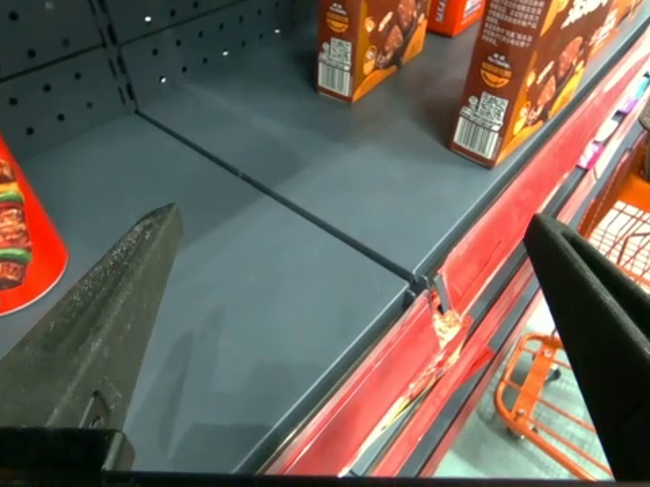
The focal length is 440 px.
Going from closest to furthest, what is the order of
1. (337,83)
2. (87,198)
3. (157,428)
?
(157,428), (87,198), (337,83)

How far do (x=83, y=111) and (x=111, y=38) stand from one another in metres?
0.060

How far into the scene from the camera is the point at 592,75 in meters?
0.442

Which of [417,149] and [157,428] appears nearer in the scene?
[157,428]

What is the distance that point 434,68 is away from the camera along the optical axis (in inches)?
17.50

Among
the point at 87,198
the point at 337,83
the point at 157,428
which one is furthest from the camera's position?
the point at 337,83

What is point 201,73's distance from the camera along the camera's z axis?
40.6cm

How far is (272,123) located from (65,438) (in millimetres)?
331

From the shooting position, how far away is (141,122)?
36.4 cm

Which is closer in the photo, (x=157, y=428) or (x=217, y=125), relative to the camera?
(x=157, y=428)

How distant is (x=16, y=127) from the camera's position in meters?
0.310

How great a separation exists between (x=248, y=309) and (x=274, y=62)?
0.283 m

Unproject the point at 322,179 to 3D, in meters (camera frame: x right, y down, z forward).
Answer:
(-0.001, -0.046, 0.325)

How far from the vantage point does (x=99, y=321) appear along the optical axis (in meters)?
0.084

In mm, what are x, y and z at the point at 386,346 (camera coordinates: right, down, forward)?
(34, 58, 246)

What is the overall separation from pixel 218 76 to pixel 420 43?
0.682 feet

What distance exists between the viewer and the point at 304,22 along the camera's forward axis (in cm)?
48.3

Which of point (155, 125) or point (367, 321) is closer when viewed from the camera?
point (367, 321)

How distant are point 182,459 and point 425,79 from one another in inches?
15.10

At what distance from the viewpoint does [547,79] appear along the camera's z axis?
34.0cm

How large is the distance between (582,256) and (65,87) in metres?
0.353

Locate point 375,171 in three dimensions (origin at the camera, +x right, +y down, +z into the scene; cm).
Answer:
(3.9, -5.4, 33.8)

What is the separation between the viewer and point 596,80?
0.446m
